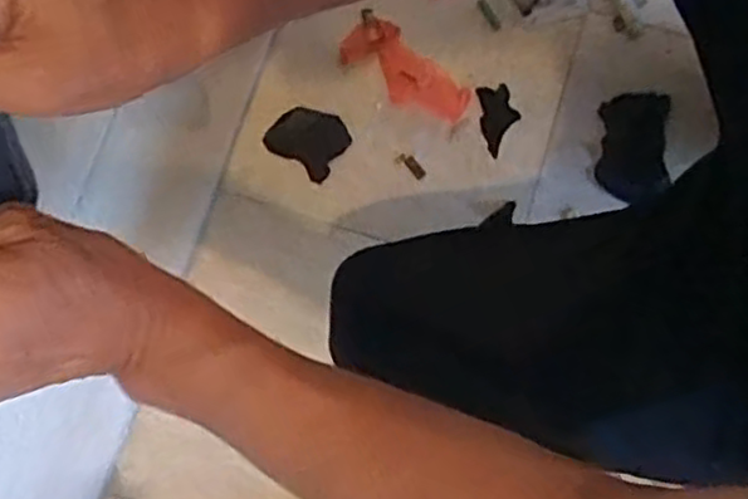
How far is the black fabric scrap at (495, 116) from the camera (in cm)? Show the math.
Endpoints: (485, 86), (496, 158)
Actual span ≈ 7.3 cm
Span in pixels = √((496 − 485)² + (158 − 86)²) = 73 px
Focal length ≈ 820 px
Distance = focal length × actual span ÷ span in pixels = 820 × 7.3 ÷ 73 = 82.0 cm
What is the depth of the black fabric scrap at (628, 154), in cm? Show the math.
Endpoints: (632, 92), (632, 204)
Actual span ≈ 10.8 cm
Span in pixels = 204 − 92 = 112 px
Distance = focal length × actual span ÷ span in pixels = 820 × 10.8 ÷ 112 = 79.1 cm
